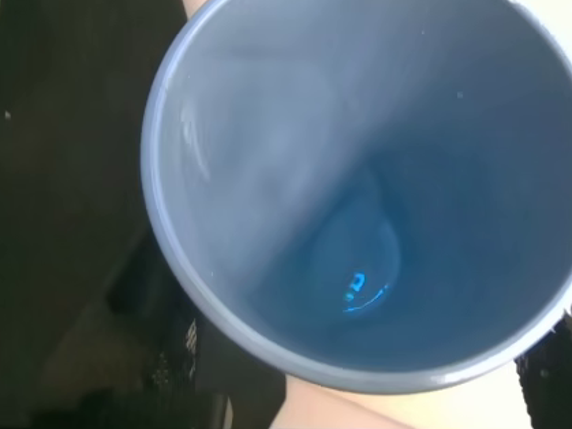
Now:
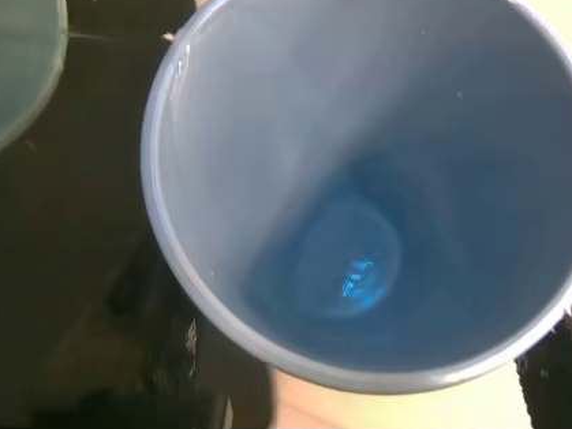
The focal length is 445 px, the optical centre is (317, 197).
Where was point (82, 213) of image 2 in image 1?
[68, 186]
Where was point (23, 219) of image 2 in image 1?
[6, 191]
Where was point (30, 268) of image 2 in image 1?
[17, 240]
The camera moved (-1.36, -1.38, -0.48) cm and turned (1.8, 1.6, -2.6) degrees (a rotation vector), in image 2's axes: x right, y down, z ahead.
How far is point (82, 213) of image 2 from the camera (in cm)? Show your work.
Match in image 1: (68, 186)
Lens distortion: small
Corrected for the turn = (68, 186) rotated by (-1.8, -1.6, 2.6) degrees = (52, 188)
Parallax in x = 52 - 82 = -30 px
Pixels from centre = 52 - 317 = -265 px
Depth = (focal length · move right - pixels from centre · move ahead) / parallax = (445 · (-1.36) - (-265) · (-0.48)) / (-30) = (-605.2 - 127.2) / (-30) = -732.4 / (-30) = 24.4 cm
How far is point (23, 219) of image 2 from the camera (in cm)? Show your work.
Match in image 1: (6, 191)
Lens distortion: small
Corrected for the turn = (6, 191) rotated by (-1.8, -1.6, 2.6) degrees = (-12, 190)
Parallax in x = -12 - 23 = -35 px
Pixels from centre = -12 - 317 = -329 px
Depth = (focal length · move right - pixels from centre · move ahead) / parallax = (445 · (-1.36) - (-329) · (-0.48)) / (-35) = (-605.2 - 157.92) / (-35) = -763.12 / (-35) = 21.8 cm
